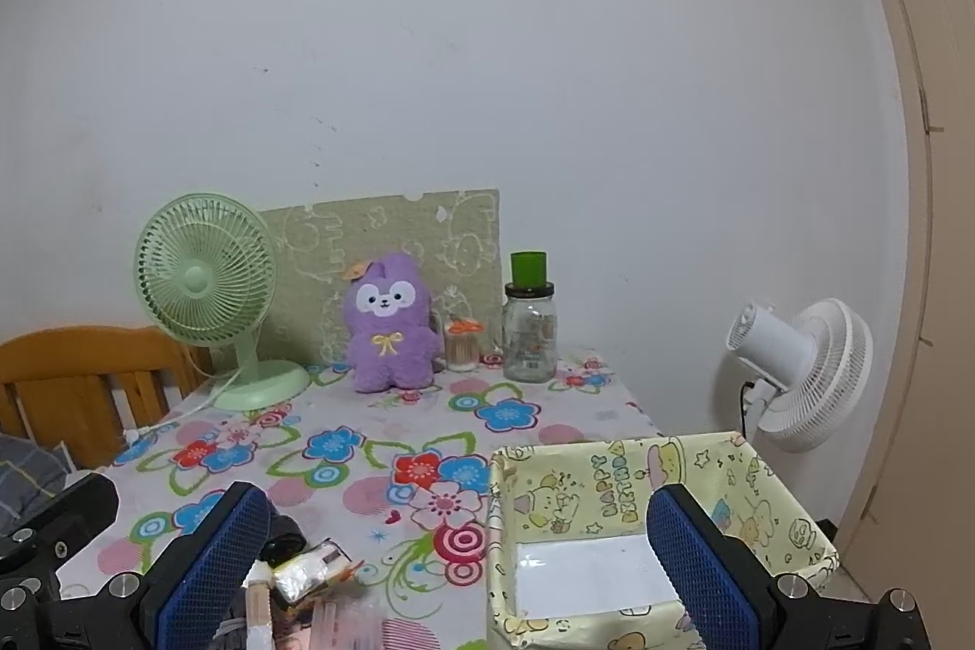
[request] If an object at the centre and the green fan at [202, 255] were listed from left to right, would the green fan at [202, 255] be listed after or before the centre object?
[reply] before
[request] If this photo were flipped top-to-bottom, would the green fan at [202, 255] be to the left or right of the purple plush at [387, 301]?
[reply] left
